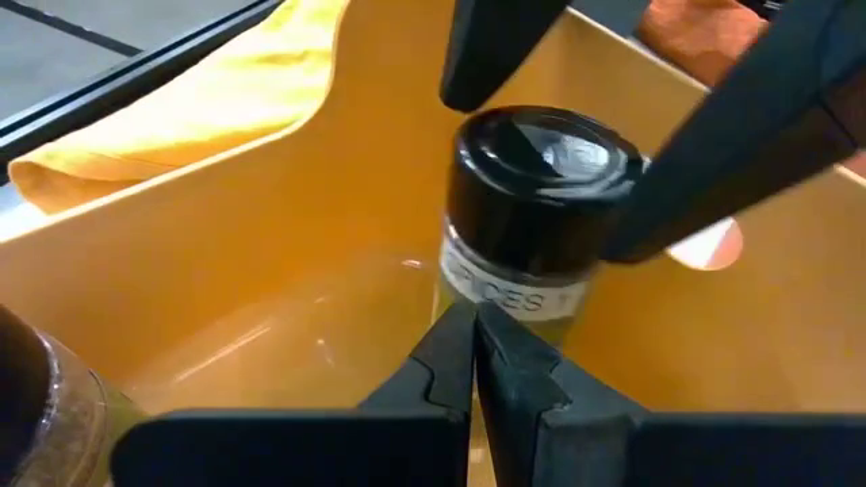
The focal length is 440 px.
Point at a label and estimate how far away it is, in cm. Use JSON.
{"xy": [533, 303], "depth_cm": 10.6}
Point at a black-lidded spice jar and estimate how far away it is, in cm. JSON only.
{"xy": [545, 168], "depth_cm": 9.6}
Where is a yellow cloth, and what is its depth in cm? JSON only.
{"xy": [253, 88], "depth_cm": 25.2}
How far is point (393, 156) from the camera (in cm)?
17.6
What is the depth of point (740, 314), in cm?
12.7
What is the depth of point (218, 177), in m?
0.142
